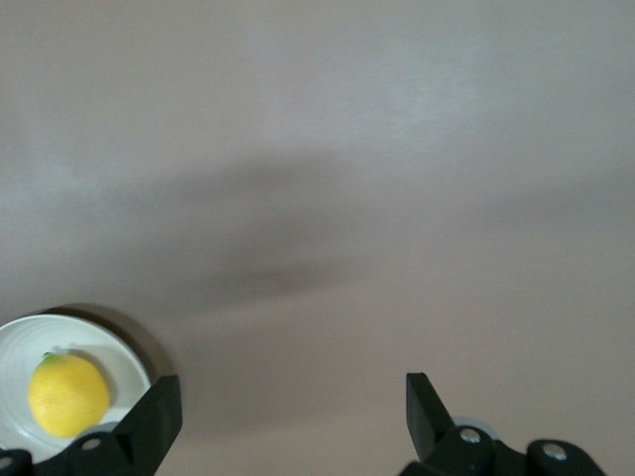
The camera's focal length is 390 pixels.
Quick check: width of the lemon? approx. 3.1 inches
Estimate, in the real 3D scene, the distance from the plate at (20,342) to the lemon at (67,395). approx. 3.8 inches
